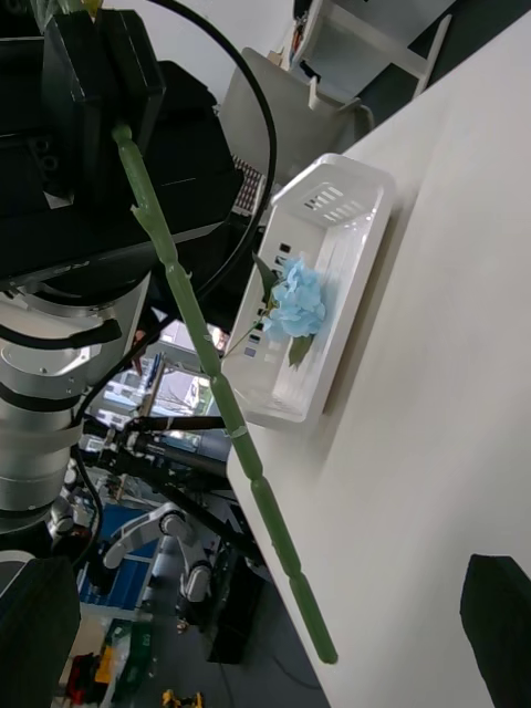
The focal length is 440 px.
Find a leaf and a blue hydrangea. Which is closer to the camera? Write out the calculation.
Leaf: at (299, 347), depth ≈ 72.2 cm
Blue hydrangea: at (299, 305), depth ≈ 65.0 cm
Depths: 65.0 < 72.2
Answer: blue hydrangea
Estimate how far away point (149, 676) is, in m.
3.85
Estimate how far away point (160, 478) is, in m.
1.18
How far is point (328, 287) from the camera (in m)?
0.71
